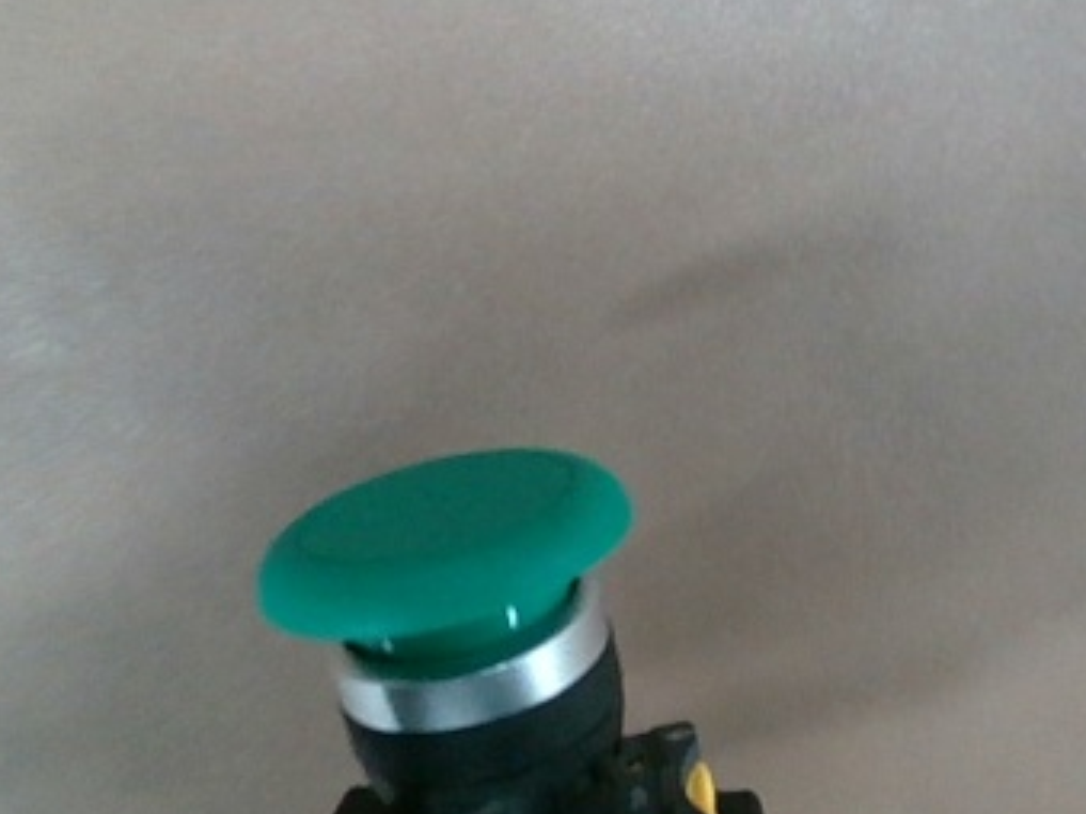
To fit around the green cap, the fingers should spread four centimetres.
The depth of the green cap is twelve centimetres.
